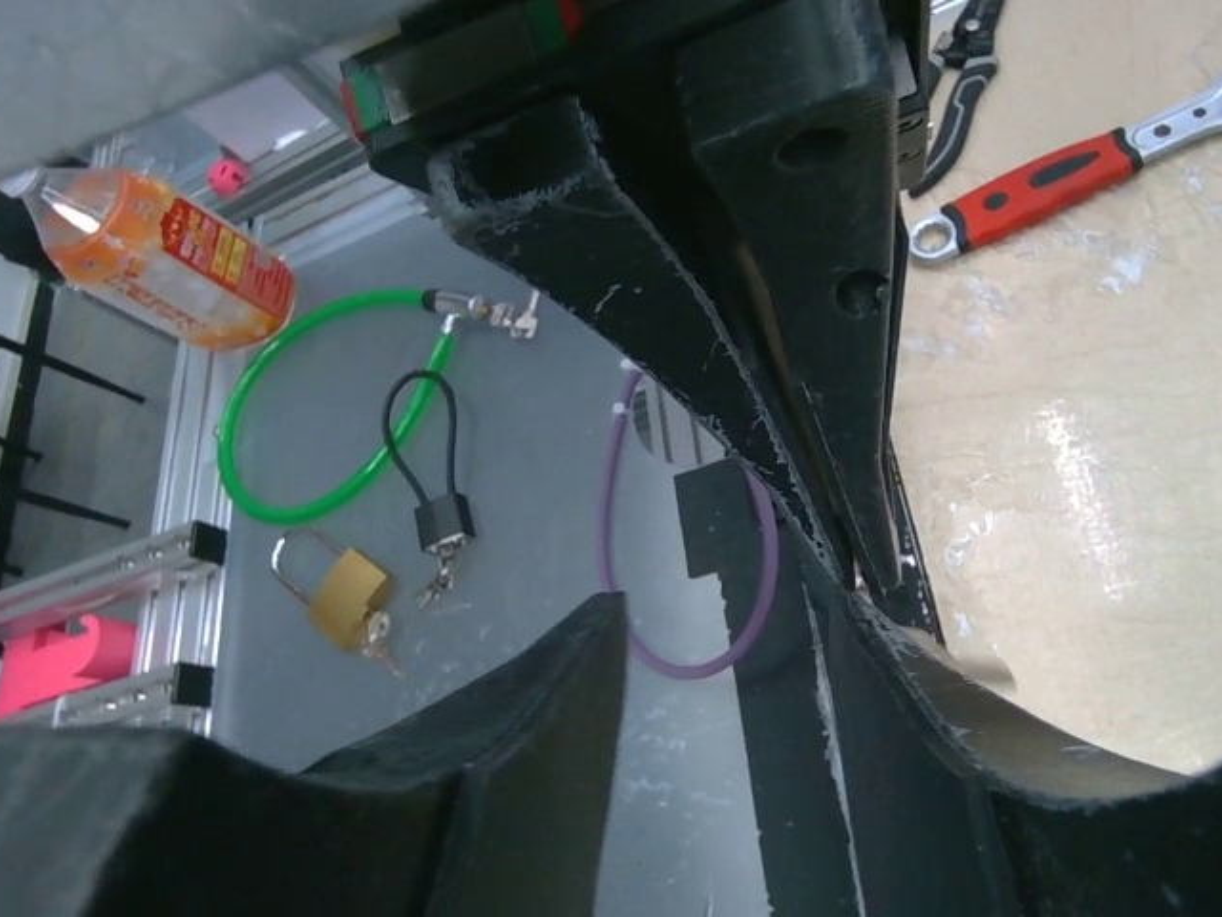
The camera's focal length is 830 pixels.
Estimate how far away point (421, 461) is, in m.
0.58
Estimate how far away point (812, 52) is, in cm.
8.4
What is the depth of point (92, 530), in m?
2.09
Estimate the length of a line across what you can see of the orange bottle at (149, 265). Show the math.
Actual span ≈ 9.9 cm
Edges: (126, 312), (183, 197)
Span in the image = √((183 - 126)² + (312 - 197)²) = 128 px
